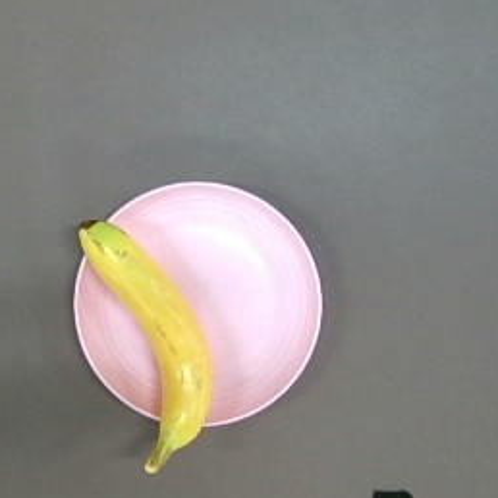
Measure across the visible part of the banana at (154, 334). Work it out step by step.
Real span ≈ 16.7 cm
Edge pixels: (126, 234), (186, 442)
Span in pixels = √((186 - 126)² + (442 - 234)²) = 216 px
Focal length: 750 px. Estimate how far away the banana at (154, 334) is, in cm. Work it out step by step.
Depth = focal length × real span / span in pixels = 750 × 16.7 / 216 = 58.0 cm
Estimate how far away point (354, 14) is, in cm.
59.7
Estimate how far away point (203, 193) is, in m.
0.596
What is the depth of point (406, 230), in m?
0.610
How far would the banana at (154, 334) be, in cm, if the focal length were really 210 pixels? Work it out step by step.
Depth = focal length × real span / span in pixels = 210 × 16.7 / 216 = 16.2 cm
